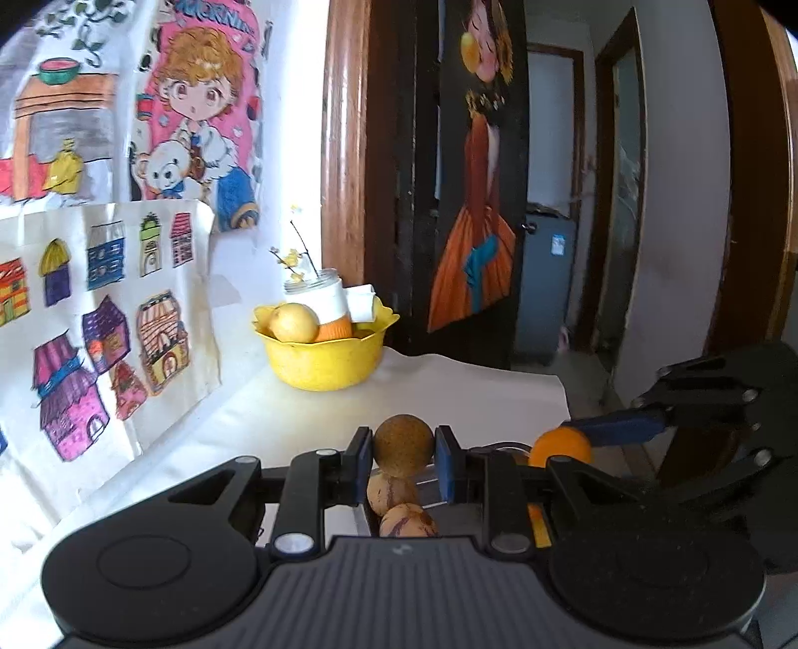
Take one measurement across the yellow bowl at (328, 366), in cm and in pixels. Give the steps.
Physical size: about 16.4 cm
Opposite edges: (265, 350), (383, 342)
Size in the image = sqrt((383 - 265)^2 + (350 - 342)^2) = 118 px
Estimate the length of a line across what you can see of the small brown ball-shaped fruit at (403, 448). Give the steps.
Physical size: about 2.6 cm
Opposite edges: (403, 414), (403, 477)
Size in the image = 477 - 414 = 63 px
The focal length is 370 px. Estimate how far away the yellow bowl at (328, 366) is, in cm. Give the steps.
Distance = focal length * physical size / size in the image = 370 * 16.4 / 118 = 51.4 cm
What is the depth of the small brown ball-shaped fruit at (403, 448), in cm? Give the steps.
Distance = focal length * physical size / size in the image = 370 * 2.6 / 63 = 15.3 cm
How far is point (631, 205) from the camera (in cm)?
186.6
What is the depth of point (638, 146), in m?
1.647
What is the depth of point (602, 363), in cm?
208.2
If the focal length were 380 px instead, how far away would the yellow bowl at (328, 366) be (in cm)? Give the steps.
Distance = focal length * physical size / size in the image = 380 * 16.4 / 118 = 52.8 cm
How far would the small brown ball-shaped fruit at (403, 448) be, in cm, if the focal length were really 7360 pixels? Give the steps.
Distance = focal length * physical size / size in the image = 7360 * 2.6 / 63 = 303.7 cm
